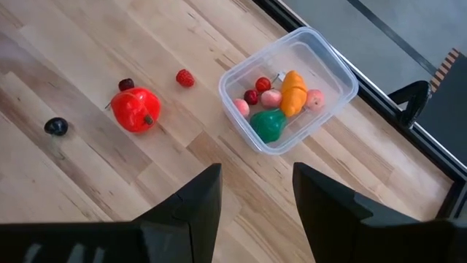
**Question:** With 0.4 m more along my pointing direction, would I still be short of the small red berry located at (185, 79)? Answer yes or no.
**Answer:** no

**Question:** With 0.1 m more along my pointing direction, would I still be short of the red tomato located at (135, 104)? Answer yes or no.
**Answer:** yes

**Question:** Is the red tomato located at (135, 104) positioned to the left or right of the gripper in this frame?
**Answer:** left

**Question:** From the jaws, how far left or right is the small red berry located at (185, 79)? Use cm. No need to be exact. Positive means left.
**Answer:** 9

